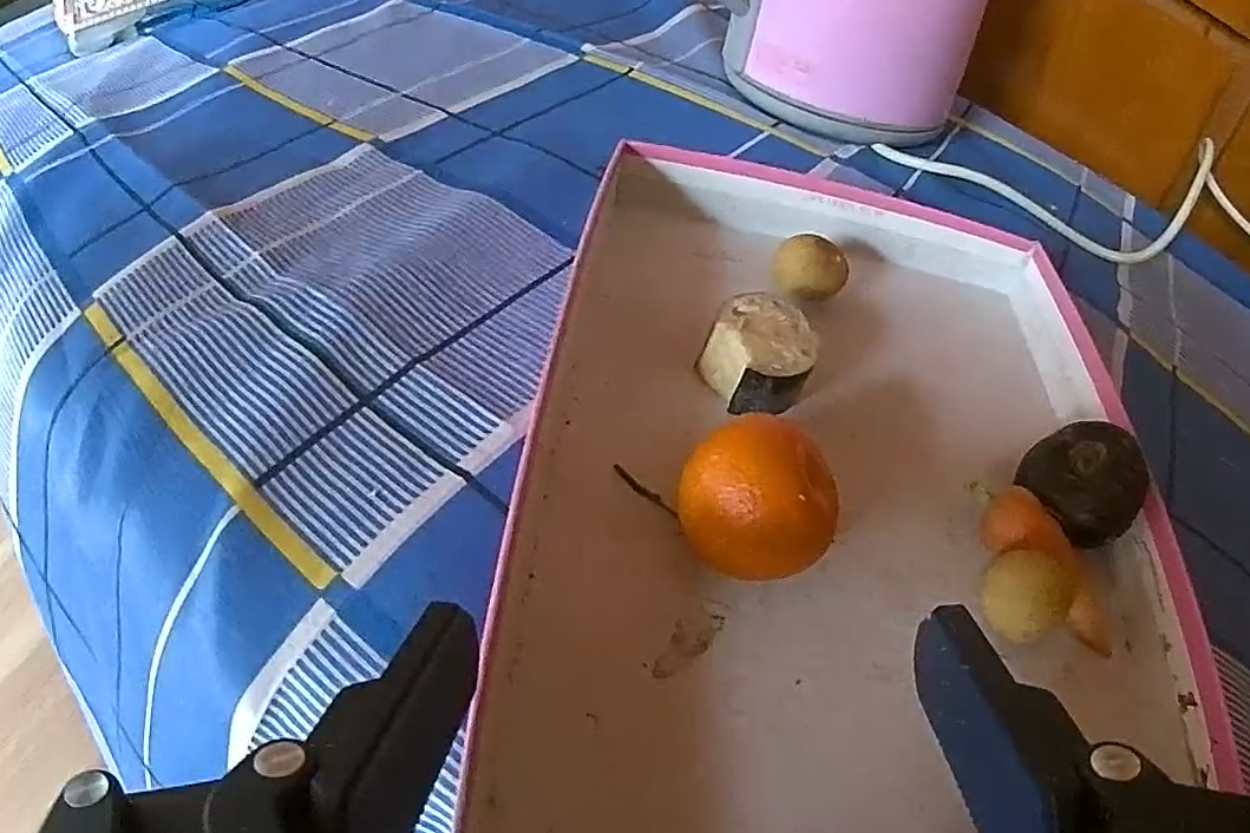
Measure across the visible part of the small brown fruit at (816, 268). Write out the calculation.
Real size: about 2.9 cm
Edges: (771, 268), (849, 268)
Size in pixels = 849 - 771 = 78 px
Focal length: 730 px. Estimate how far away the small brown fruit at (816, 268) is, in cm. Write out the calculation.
Depth = focal length * real size / size in pixels = 730 * 2.9 / 78 = 27.1 cm
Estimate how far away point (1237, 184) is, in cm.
41.4
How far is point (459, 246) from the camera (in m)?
0.255
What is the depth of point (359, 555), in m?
0.166
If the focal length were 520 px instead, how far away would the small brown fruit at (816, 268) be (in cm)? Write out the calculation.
Depth = focal length * real size / size in pixels = 520 * 2.9 / 78 = 19.3 cm
